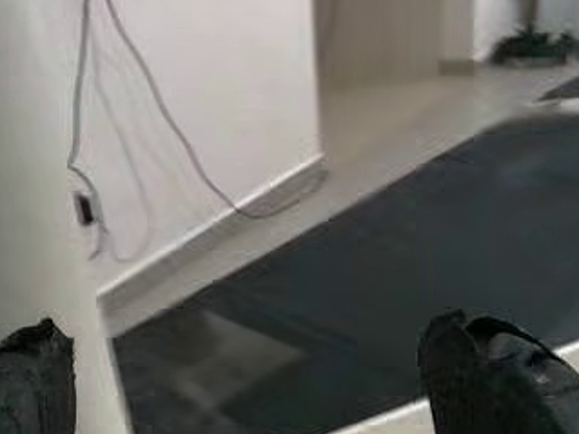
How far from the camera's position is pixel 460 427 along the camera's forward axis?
92 mm

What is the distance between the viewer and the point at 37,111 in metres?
0.129

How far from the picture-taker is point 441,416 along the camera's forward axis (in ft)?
0.318

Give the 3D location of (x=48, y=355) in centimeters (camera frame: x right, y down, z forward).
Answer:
(-3.1, 1.7, 8.9)

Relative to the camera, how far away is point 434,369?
0.326 feet

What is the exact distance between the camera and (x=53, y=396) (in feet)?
0.291

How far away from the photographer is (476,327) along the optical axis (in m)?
0.094

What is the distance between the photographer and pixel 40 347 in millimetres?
91

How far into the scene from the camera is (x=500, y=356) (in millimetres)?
86

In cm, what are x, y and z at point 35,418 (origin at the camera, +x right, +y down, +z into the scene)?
(-2.9, 2.3, 7.9)

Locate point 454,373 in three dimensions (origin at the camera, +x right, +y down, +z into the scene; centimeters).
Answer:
(2.0, 1.9, 9.3)

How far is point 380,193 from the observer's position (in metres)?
0.417
